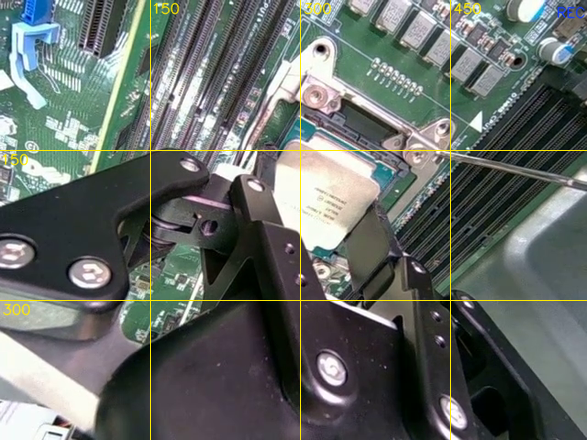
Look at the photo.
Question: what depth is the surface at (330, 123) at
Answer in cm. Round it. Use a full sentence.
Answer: The surface at (330, 123) sits 14 centimetres from the camera.

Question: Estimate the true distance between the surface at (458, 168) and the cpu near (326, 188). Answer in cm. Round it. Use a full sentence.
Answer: The actual distance between the surface at (458, 168) and the cpu near (326, 188) is close to 6 centimetres.

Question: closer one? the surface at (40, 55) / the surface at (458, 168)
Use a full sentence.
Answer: The surface at (40, 55) and the surface at (458, 168) differ in depth, and the closer of them is the surface at (40, 55).

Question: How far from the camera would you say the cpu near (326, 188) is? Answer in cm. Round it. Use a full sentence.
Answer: The estimated depth of the cpu near (326, 188) from the camera is 14 centimetres.

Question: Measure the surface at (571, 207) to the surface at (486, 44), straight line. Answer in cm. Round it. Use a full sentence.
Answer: Measured in 3D, the distance from the surface at (571, 207) to the surface at (486, 44) is 8 centimetres.

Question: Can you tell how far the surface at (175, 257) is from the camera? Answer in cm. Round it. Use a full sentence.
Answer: The z-distance from the camera to the surface at (175, 257) is 18 centimetres.

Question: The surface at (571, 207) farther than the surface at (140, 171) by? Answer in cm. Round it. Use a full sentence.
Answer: The range offset of the surface at (571, 207) beyond the surface at (140, 171) is 6 centimetres.

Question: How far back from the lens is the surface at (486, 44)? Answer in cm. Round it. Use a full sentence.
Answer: The surface at (486, 44) appears at a camera distance of 12 centimetres.

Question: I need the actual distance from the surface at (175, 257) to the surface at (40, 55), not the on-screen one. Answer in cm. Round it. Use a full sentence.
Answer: The segment joining the surface at (175, 257) and the surface at (40, 55) has a length of 10 centimetres.

